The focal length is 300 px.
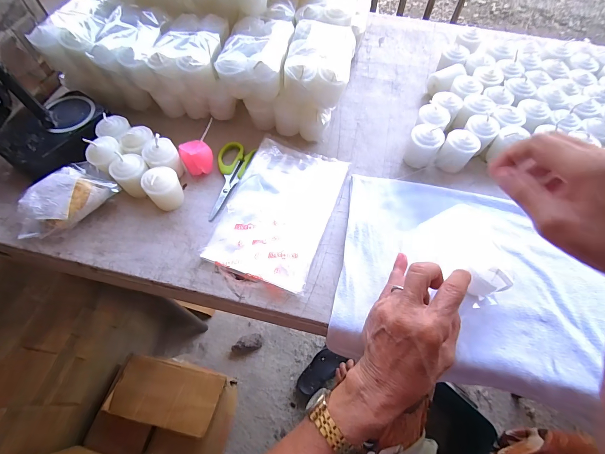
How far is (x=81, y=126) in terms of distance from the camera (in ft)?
1.199

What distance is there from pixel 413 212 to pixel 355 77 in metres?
0.264

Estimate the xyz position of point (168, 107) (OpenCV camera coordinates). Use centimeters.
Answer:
(-18.4, -16.4, 41.9)

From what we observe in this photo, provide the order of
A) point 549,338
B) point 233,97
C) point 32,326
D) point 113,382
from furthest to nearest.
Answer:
point 113,382
point 32,326
point 233,97
point 549,338

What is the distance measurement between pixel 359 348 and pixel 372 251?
100mm

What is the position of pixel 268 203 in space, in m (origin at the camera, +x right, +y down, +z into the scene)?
(-0.041, -0.028, 0.361)

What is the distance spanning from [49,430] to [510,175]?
35.17 inches

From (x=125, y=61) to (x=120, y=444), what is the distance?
31.04 inches

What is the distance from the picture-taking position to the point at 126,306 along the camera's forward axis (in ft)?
2.529

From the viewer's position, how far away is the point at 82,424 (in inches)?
27.60

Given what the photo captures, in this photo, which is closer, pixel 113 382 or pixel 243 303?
pixel 243 303

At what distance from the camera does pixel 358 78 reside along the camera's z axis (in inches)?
19.25

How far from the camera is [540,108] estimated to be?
0.396m

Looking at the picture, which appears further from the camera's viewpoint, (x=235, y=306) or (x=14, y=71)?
(x=14, y=71)

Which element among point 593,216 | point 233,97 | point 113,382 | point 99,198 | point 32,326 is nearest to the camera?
point 593,216

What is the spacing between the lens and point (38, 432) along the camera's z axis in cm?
59.0

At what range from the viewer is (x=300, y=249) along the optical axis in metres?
0.325

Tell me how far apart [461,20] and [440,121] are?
2.406 meters

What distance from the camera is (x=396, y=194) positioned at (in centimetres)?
36.5

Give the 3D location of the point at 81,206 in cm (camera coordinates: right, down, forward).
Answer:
(-23.8, -2.2, 32.7)

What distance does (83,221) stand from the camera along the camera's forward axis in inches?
13.59

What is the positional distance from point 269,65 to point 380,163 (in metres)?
0.181

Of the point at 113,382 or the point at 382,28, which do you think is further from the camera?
the point at 113,382
